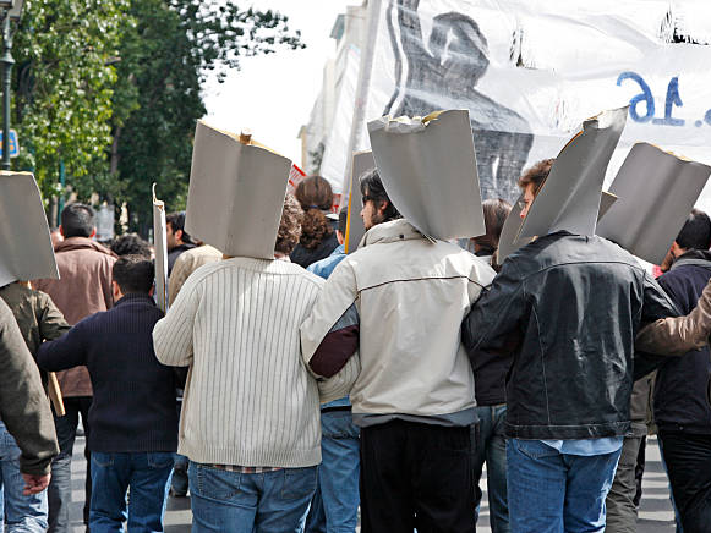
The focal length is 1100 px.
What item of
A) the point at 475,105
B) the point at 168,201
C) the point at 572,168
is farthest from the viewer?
the point at 168,201

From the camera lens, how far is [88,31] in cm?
1990

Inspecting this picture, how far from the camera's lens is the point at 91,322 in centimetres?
482

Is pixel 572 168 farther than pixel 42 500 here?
No

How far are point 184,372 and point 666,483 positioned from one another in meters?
5.08

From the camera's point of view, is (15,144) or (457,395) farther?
(15,144)

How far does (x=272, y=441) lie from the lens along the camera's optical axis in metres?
3.79

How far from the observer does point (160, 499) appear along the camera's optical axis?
490cm

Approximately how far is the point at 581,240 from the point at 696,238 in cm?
157

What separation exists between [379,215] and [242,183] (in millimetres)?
628

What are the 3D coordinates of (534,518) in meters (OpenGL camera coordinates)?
(0.61, -0.87, -3.77)

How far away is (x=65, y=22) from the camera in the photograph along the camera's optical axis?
19825mm

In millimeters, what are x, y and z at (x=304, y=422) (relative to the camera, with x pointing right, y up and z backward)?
(-180, -548, -3867)

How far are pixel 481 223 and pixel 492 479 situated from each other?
1.55m

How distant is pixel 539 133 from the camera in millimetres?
6172

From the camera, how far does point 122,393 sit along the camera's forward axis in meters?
4.75

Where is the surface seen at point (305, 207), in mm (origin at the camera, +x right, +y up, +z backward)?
(-271, 321, -5953)

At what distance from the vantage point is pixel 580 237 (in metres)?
3.83

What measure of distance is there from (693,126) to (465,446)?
10.0 feet

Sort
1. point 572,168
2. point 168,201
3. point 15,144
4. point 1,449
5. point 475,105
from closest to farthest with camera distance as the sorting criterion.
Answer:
point 572,168 → point 1,449 → point 475,105 → point 15,144 → point 168,201

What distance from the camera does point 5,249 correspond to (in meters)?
4.67

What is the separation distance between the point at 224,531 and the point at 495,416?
1.50 m

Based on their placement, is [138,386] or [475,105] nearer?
[138,386]
